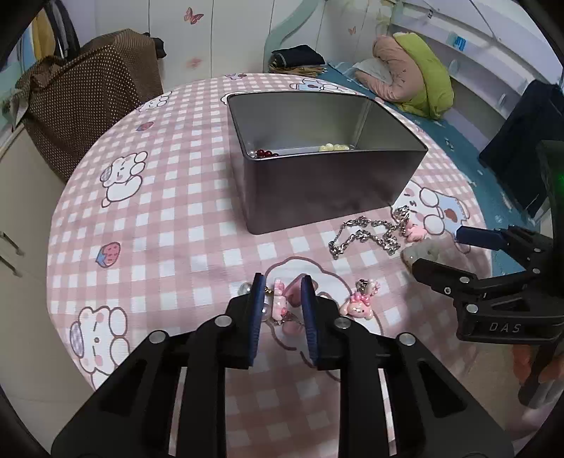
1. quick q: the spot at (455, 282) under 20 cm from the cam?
Yes
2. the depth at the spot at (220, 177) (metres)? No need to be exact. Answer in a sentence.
The depth of the spot at (220, 177) is 0.19 m.
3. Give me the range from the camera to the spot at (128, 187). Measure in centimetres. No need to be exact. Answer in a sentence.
The depth of the spot at (128, 187) is 17 cm.
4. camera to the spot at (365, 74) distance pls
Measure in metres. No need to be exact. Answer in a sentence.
The camera is separated from the spot at (365, 74) by 1.15 m.
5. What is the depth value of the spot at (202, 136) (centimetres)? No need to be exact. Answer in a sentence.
In this image, the depth of the spot at (202, 136) is roughly 22 cm.
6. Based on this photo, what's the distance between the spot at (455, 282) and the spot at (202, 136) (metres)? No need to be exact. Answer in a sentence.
The spot at (455, 282) and the spot at (202, 136) are 0.27 m apart.
